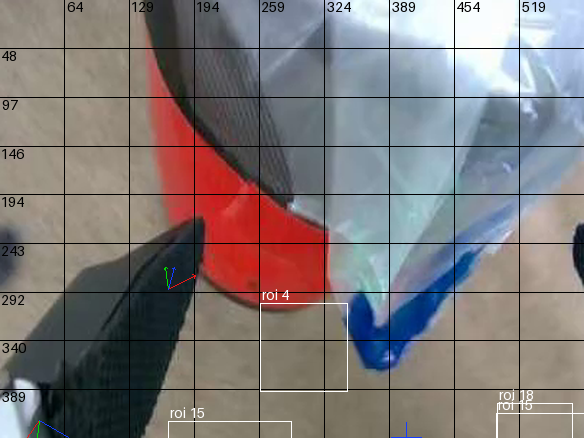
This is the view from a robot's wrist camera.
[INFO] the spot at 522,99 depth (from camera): 132 mm
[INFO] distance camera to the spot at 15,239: 453 mm
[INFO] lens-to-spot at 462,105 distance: 129 mm
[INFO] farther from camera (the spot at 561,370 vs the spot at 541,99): the spot at 561,370
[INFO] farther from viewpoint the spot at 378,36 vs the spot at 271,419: the spot at 271,419
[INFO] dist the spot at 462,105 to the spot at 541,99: 28 mm
